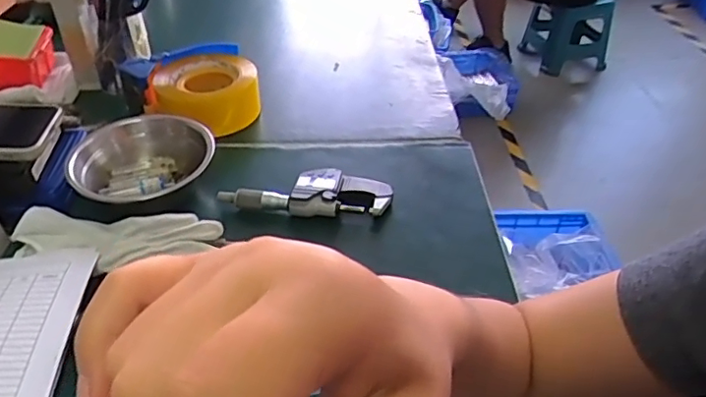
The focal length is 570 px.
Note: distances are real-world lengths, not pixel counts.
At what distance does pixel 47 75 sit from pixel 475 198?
535mm

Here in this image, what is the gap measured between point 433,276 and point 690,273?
0.739 feet

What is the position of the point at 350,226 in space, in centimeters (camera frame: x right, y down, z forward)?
(-0.2, 2.6, 51.7)

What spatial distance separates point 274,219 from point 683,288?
0.34m

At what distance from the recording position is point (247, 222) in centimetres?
52.5

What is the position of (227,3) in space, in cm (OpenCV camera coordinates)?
(-28.1, -43.8, 126.9)

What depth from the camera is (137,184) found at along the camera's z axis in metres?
0.52

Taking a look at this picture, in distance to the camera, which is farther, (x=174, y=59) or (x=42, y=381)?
(x=174, y=59)

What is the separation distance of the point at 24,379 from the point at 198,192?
231 mm

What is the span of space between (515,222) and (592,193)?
2.445 ft

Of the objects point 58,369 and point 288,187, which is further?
point 288,187

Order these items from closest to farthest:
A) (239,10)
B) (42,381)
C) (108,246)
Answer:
(42,381) → (108,246) → (239,10)

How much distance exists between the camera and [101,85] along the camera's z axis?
0.69 meters

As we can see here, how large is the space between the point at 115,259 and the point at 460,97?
4.700 feet

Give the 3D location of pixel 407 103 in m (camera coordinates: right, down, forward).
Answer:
(0.064, -0.112, 0.665)

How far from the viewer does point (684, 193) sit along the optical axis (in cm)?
169.3

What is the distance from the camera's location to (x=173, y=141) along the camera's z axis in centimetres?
55.8

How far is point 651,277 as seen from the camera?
0.948 feet

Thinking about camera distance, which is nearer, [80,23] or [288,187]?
[288,187]

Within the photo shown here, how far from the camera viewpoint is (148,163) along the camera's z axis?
54.0cm

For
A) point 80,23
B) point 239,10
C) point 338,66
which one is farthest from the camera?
point 239,10

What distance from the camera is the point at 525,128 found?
1717 mm

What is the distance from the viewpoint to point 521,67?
1.99 meters
